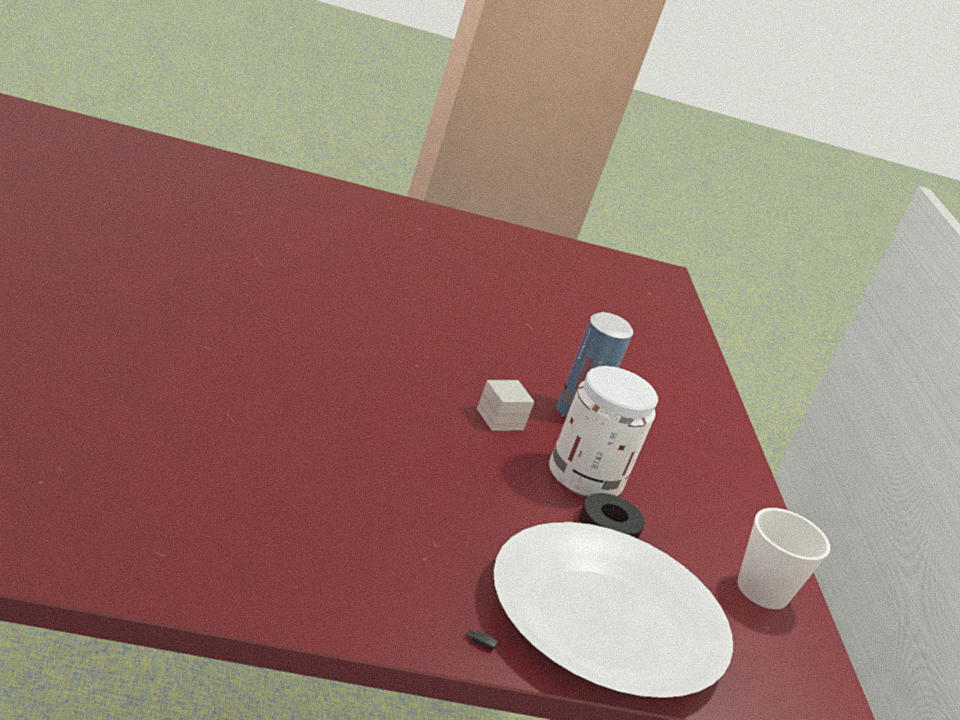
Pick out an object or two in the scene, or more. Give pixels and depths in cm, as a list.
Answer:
- plate (613,609): 135.8 cm
- cube (505,405): 156.9 cm

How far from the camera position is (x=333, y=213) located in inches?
77.14

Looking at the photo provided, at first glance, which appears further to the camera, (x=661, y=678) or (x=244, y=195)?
(x=244, y=195)

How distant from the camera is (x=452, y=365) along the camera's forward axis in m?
1.687

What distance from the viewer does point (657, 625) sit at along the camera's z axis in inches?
53.43

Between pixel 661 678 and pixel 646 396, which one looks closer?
pixel 661 678

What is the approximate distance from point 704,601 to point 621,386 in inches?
9.99

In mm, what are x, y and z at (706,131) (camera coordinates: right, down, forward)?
(942, -951, 5666)

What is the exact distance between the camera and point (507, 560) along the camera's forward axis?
1.346 m

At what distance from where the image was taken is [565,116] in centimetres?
312.1

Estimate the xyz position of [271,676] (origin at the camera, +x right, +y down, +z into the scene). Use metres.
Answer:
(-0.349, 0.530, 2.282)

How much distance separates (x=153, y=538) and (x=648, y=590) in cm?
50.1

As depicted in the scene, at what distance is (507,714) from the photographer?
237.3 centimetres

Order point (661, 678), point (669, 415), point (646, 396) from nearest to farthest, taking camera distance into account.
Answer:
point (661, 678) → point (646, 396) → point (669, 415)

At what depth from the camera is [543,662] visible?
1.265 m

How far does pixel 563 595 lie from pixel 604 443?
199mm

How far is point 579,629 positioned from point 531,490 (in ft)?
0.736

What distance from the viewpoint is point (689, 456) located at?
167.1 centimetres
